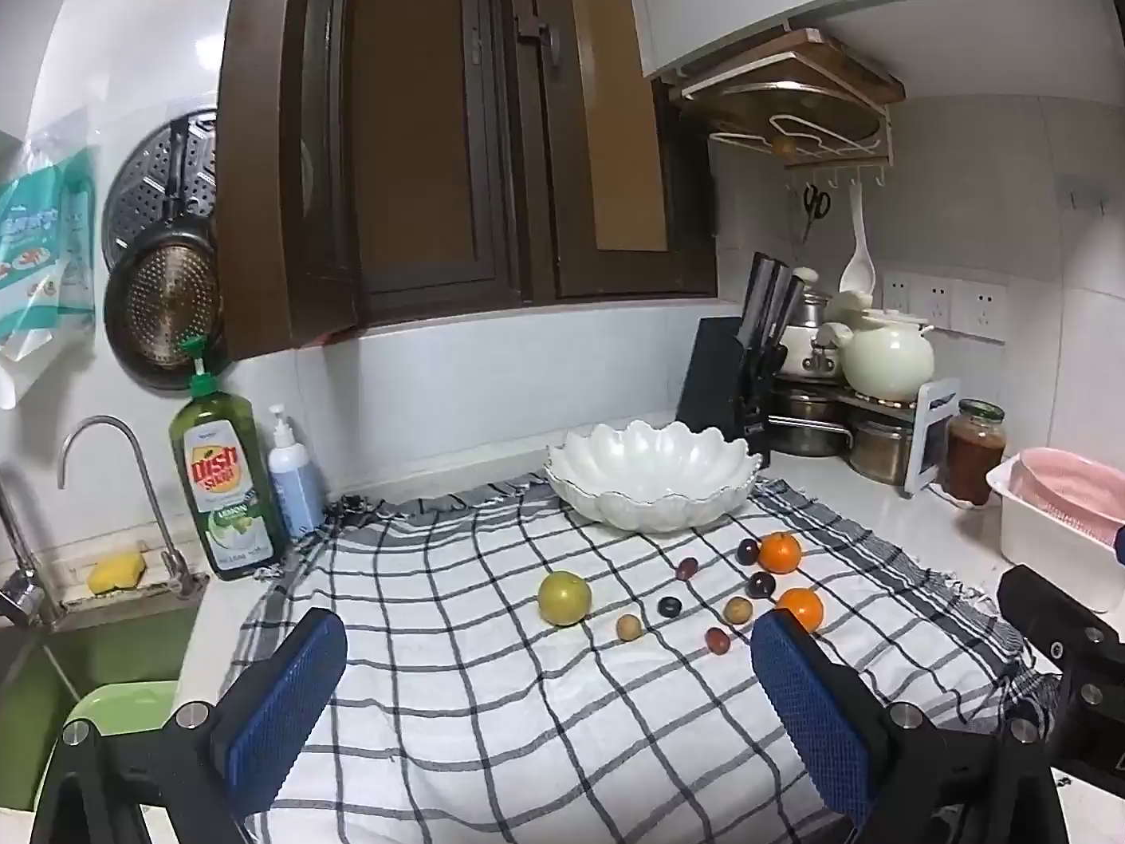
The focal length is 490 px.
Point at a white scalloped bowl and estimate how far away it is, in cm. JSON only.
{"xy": [635, 479], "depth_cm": 70.1}
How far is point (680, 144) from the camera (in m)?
0.77
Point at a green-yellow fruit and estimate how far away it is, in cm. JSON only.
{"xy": [564, 593], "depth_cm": 41.5}
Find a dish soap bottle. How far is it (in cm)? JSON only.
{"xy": [215, 431], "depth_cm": 46.0}
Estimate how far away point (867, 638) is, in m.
0.35
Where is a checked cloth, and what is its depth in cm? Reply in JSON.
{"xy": [503, 788], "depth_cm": 26.9}
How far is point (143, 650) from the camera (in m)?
0.41
